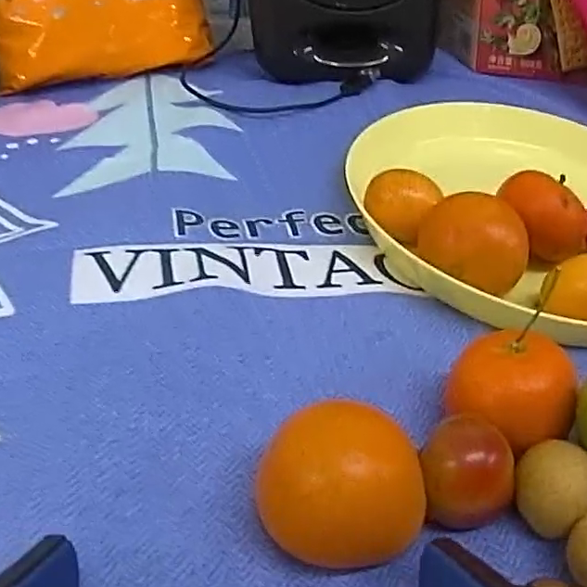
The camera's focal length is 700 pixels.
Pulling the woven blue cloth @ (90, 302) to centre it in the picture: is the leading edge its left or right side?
right

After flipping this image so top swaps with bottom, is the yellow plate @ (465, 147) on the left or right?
right

